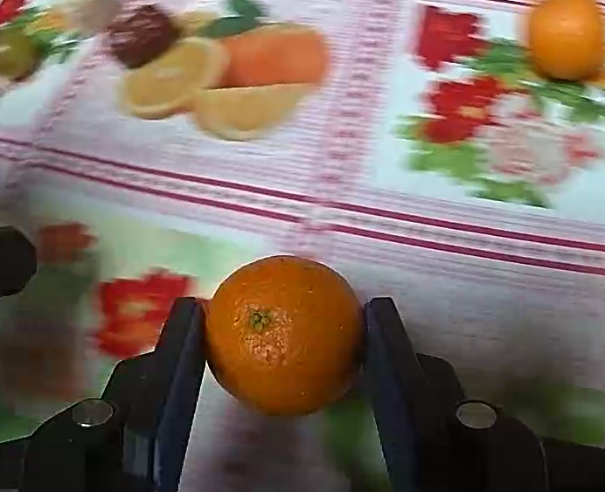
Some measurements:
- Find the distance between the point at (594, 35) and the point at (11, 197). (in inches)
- 8.8 in
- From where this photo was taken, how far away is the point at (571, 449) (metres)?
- 0.076 m
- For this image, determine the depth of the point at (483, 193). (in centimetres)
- 16.4 cm
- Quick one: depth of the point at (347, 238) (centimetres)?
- 16.4 cm
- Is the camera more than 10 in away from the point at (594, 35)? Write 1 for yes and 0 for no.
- 0
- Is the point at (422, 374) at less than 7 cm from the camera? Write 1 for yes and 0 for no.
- 0
